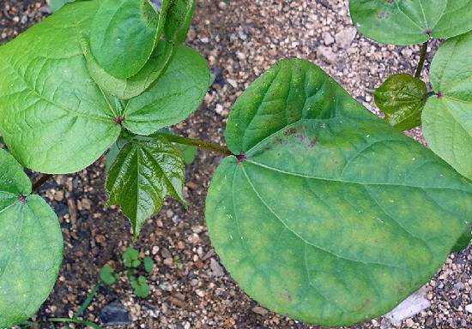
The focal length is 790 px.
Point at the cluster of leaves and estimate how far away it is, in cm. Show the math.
Position in the image: (130, 274)
Opposite edges: (101, 269), (151, 272)
Apparent size = sqrt((151 - 101)^2 + (272 - 269)^2) = 50 px
Actual size ≈ 1.3 cm
Depth = focal length * actual size / apparent size = 790 * 1.3 / 50 = 20.5 cm
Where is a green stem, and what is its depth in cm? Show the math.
Position in the image: (195, 143)
Opposite edges: (150, 134), (235, 154)
Apparent size = sqrt((235 - 150)^2 + (154 - 134)^2) = 87 px
Actual size ≈ 1.8 cm
Depth = focal length * actual size / apparent size = 790 * 1.8 / 87 = 16.3 cm
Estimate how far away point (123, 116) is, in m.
0.159
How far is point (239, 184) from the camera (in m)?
0.154
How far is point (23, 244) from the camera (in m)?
0.157
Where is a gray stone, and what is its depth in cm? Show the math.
Position in the image: (408, 307)
Opposite edges: (388, 320), (425, 297)
Apparent size = sqrt((425 - 388)^2 + (320 - 297)^2) = 44 px
Actual size ≈ 1.2 cm
Depth = focal length * actual size / apparent size = 790 * 1.2 / 44 = 21.5 cm
